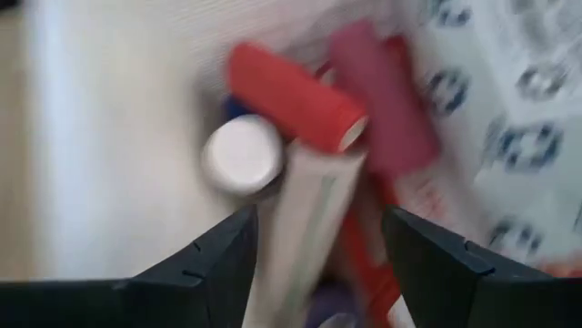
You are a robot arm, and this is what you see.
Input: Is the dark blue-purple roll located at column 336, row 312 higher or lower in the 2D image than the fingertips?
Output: Lower.
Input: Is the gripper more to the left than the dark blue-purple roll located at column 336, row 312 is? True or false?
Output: True.
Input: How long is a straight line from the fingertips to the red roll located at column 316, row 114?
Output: ~8.8 centimetres.
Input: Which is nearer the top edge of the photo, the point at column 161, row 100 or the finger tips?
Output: The point at column 161, row 100.
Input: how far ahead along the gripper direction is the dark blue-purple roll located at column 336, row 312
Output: ~6.1 centimetres.
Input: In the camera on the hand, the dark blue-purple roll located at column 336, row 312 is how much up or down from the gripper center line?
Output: 11.2 centimetres down.
